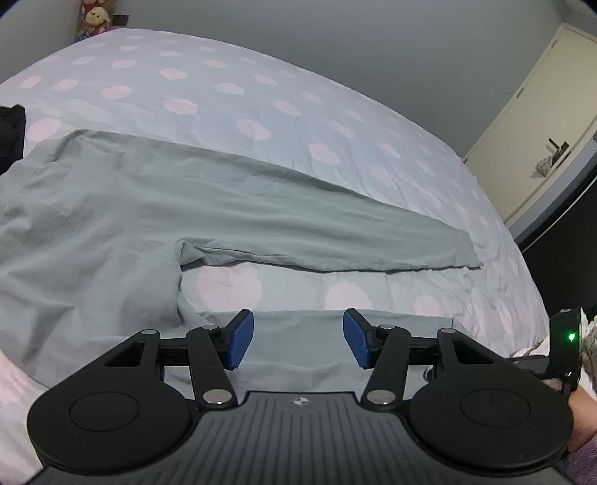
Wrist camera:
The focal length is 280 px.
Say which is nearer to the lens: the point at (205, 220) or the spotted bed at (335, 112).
point at (205, 220)

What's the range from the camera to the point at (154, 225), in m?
0.281

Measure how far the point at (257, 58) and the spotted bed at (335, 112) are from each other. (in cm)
40.3

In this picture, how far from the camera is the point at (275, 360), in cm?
25.3

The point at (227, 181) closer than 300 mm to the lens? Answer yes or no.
No.

